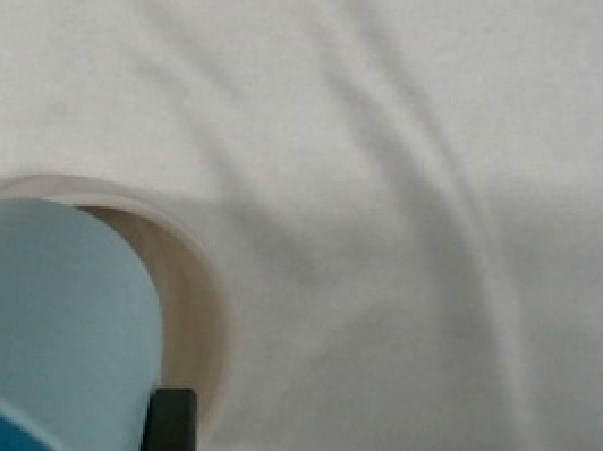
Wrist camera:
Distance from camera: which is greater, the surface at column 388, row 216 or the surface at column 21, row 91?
The surface at column 388, row 216

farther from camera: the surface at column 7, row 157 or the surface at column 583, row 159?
The surface at column 583, row 159

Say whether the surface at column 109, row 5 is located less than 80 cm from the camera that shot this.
Yes

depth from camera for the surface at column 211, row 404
35.6 cm

